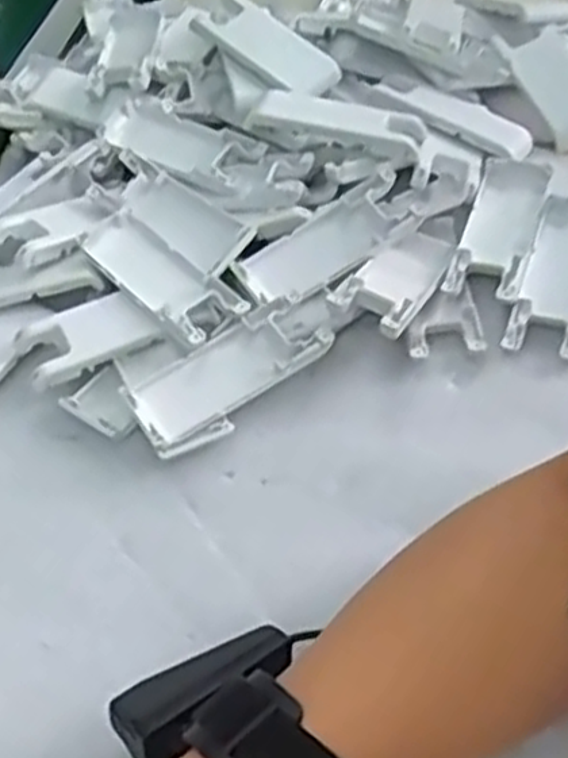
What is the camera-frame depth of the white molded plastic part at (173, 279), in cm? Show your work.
Edges: (94, 229), (207, 337)
Real span across the line of sight ≈ 8.5 cm
Span in pixels = √((207 - 94)² + (337 - 229)²) = 156 px
Focal length ≈ 970 px
Depth = focal length · real span / span in pixels = 970 · 8.5 / 156 = 52.9 cm
